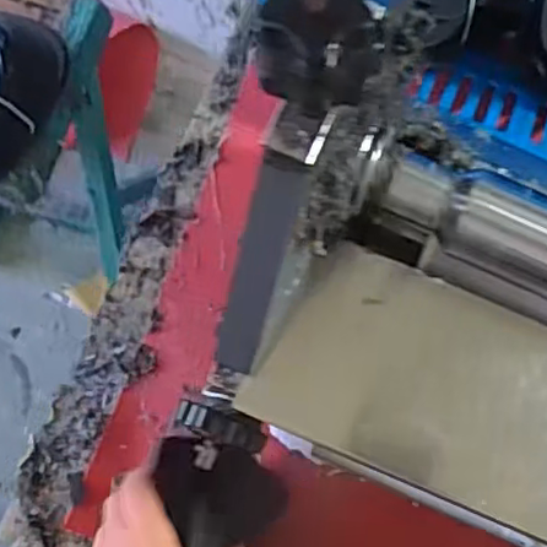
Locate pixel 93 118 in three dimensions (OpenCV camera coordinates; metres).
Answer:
(-0.222, -0.189, 1.058)

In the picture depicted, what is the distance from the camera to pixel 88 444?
559 millimetres

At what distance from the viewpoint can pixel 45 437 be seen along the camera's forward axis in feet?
1.836

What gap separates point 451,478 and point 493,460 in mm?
23

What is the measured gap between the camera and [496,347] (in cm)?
36.6

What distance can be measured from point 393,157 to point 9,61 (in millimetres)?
585

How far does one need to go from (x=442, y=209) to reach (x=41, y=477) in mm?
362

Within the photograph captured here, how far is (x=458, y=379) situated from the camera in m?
0.371

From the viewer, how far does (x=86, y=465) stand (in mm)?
556

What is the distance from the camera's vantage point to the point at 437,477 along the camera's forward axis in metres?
0.362

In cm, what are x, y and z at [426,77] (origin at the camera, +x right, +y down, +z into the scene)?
(11.6, -14.2, 58.2)

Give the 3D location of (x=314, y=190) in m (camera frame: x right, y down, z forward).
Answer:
(0.018, -0.032, 0.320)

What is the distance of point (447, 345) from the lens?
0.374 m

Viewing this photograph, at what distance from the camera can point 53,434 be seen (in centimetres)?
56.2

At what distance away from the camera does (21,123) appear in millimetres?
842
